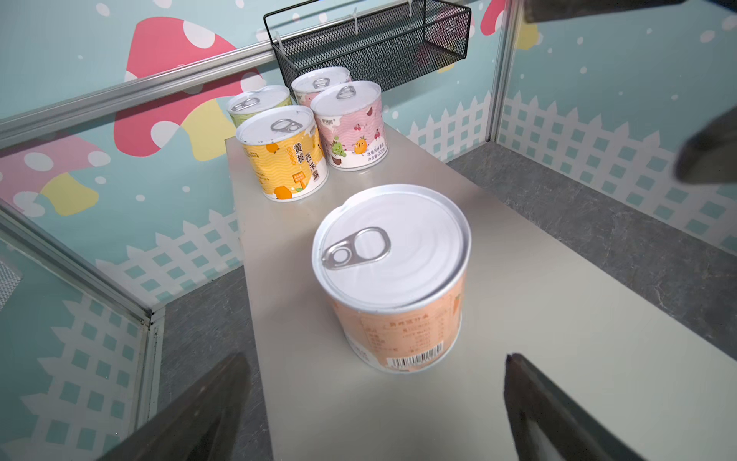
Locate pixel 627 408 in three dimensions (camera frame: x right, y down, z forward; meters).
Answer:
(0.115, 0.079, 0.116)

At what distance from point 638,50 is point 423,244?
0.777 meters

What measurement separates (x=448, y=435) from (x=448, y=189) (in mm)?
172

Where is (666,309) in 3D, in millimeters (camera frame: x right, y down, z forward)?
(532, 149, 467)

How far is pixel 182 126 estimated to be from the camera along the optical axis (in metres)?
0.521

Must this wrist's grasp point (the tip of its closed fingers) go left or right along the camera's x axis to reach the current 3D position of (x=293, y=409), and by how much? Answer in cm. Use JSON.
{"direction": "left", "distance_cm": 4.2}

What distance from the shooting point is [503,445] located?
114 mm

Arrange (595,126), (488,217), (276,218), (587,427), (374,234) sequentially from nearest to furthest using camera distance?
(587,427) < (374,234) < (488,217) < (276,218) < (595,126)

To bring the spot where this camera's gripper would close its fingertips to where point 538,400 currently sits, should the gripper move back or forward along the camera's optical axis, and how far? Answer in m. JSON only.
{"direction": "back", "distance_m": 0.020}

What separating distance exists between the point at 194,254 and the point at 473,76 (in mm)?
936

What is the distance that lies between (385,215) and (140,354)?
789 mm

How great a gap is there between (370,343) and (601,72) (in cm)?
83.8

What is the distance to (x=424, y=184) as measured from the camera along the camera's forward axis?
24.8 cm

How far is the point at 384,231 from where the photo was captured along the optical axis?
0.425 ft

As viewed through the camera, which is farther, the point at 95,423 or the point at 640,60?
the point at 640,60

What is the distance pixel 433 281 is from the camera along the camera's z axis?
4.16 inches

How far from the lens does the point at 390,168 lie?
0.276 metres

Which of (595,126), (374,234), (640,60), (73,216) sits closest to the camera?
(374,234)

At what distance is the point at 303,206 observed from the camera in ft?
0.835

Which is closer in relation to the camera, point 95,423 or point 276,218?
point 276,218

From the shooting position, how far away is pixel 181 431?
0.065m

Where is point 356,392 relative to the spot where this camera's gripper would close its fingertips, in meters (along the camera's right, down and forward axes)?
(-0.008, 0.033, 0.042)

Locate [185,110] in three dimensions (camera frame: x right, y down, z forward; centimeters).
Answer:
(-37.4, -20.6, 51.1)

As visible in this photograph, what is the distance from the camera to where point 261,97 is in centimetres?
31.3

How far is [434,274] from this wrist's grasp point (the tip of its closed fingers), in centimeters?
4.3

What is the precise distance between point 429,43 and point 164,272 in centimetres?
84.2
